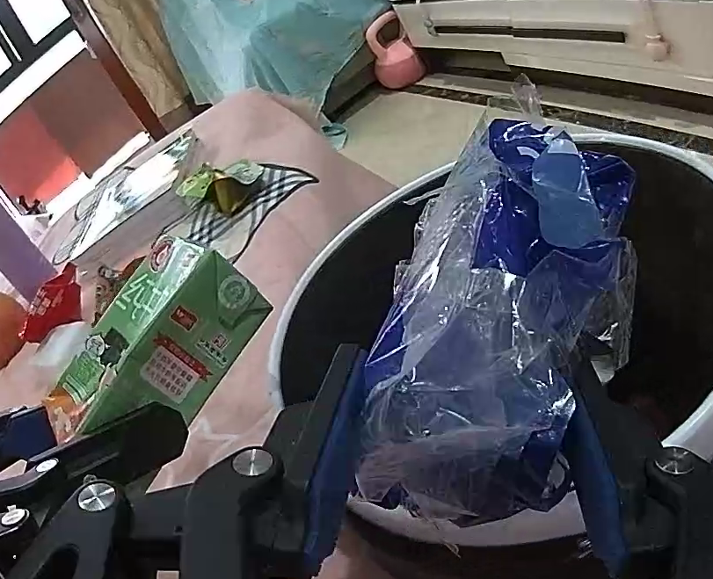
1. Which sits in front relative to the camera, the spot at pixel (491, 192) or the spot at pixel (674, 250)?
The spot at pixel (491, 192).
2. Which sits in front relative to the camera, the spot at pixel (14, 223) or the spot at pixel (164, 213)?
The spot at pixel (164, 213).
3. Which sits in front relative to the camera, the spot at pixel (89, 100) or the spot at pixel (123, 48)?
The spot at pixel (123, 48).
4. Between the spot at pixel (89, 100) and the spot at pixel (14, 223), how far is it? No need to be exact. Don't use digits.
Three hundred forty-one centimetres.
5. How far is the spot at pixel (57, 55) from me, looking through this camera? No need to be exact. Don't use digits.
Three hundred twenty-two centimetres.
6. distance from the spot at pixel (491, 192) to the spot at pixel (164, 213)? No need to be exact. Don't use digits.
Forty-eight centimetres.
